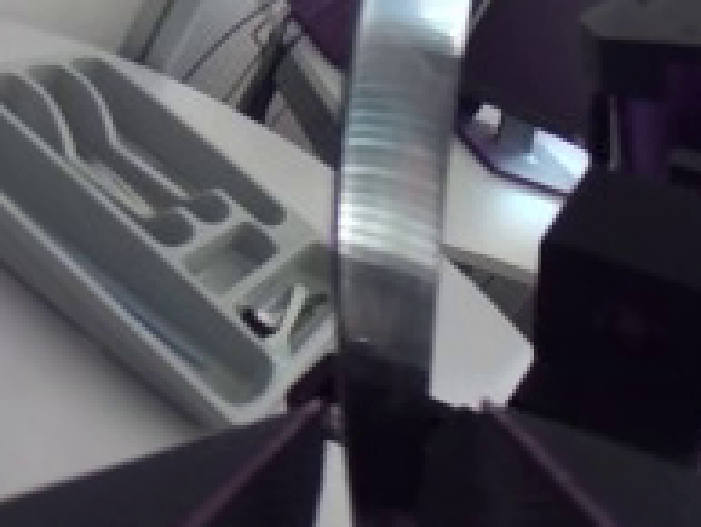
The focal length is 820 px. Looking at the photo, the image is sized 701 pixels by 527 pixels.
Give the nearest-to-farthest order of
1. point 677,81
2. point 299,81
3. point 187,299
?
point 677,81, point 187,299, point 299,81

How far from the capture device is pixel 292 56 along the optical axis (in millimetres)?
1404

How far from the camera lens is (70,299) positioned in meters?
0.521

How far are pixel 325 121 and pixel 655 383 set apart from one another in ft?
3.791

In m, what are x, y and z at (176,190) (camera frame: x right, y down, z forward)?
(-0.154, -0.063, 0.714)

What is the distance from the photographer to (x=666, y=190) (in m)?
0.161

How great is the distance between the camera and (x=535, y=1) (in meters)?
1.224

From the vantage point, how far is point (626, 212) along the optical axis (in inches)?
6.30

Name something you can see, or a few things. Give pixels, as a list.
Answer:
- blade (404, 190)
- grey drawer organizer (92, 183)

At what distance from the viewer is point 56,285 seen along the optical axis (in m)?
0.520

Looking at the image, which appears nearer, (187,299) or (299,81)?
(187,299)

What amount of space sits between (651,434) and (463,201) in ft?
3.401

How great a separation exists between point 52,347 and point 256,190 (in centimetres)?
28.9

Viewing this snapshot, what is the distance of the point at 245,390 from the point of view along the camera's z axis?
0.576m

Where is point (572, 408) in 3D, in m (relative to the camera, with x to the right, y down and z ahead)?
(0.050, 0.033, 0.179)

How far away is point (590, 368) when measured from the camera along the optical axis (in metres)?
0.177

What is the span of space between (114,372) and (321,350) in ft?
0.570

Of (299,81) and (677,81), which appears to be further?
(299,81)
